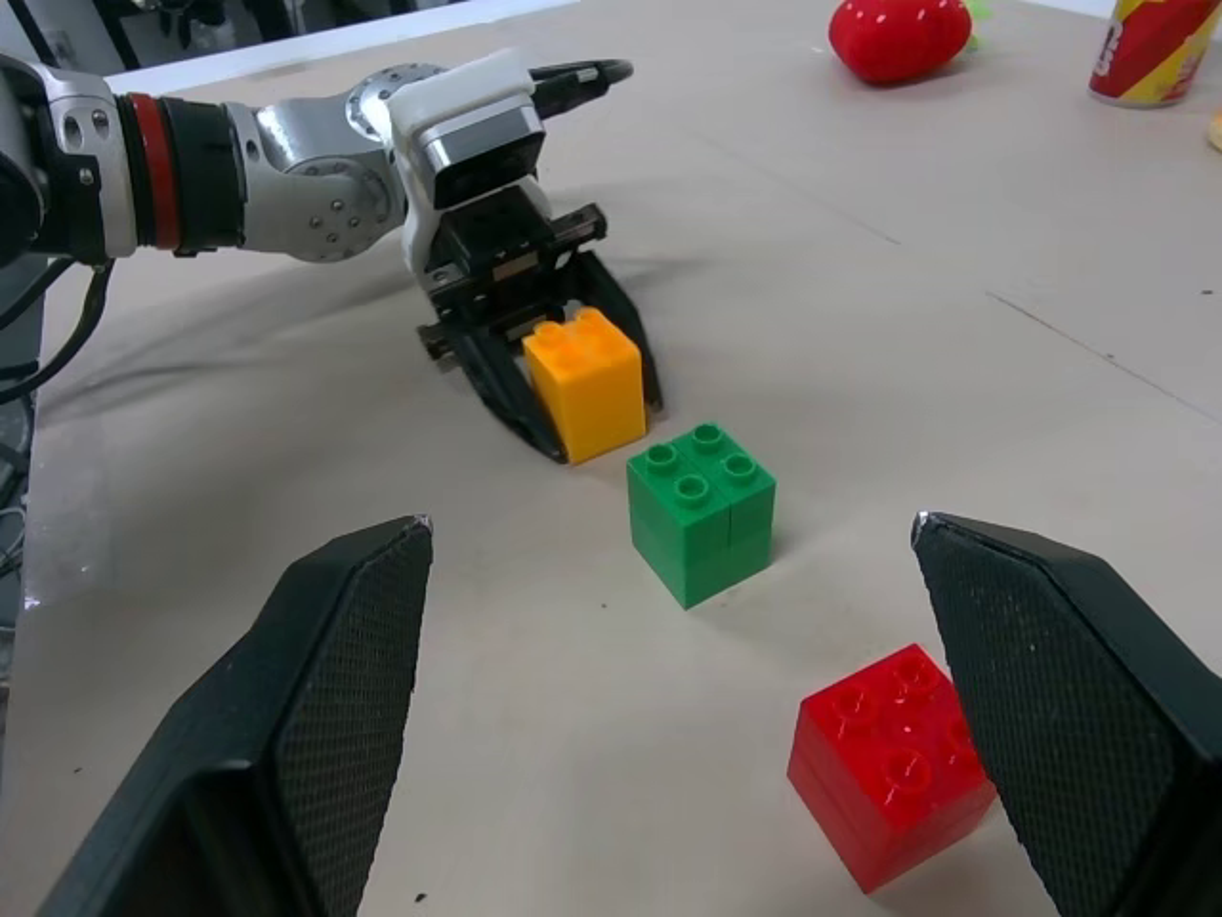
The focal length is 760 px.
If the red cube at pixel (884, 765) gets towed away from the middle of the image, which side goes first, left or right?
right
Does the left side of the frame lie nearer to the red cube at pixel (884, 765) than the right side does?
no
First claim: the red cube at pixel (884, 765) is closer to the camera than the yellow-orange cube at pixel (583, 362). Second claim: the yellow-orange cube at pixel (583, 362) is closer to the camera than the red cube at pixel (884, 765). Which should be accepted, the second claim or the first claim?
the first claim
